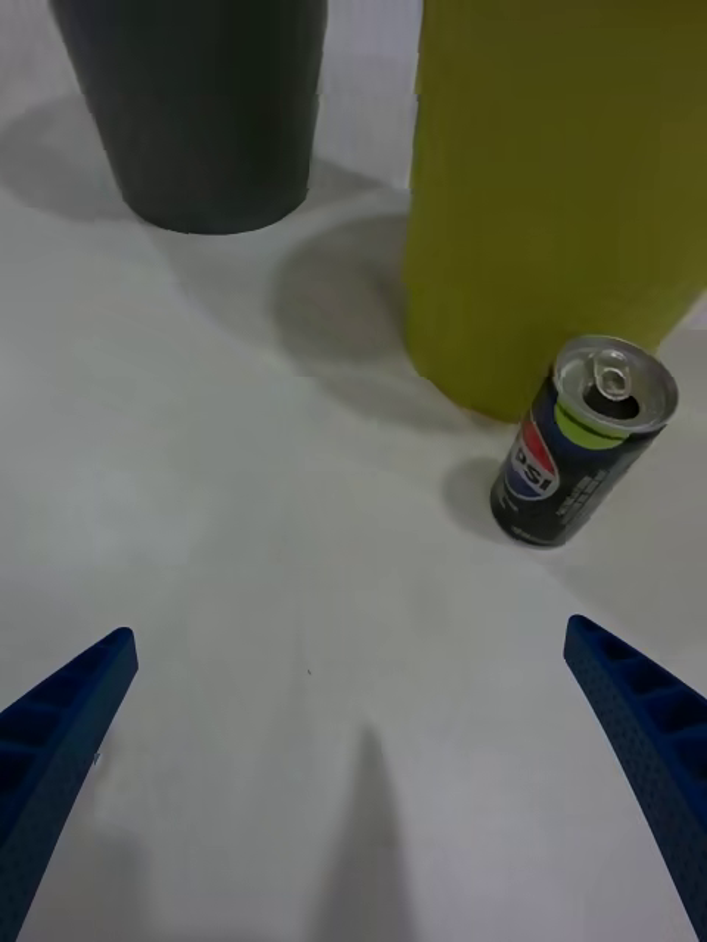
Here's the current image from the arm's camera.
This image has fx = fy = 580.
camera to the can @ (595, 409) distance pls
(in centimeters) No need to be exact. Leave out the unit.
23

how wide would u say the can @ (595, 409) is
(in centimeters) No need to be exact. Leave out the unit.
5

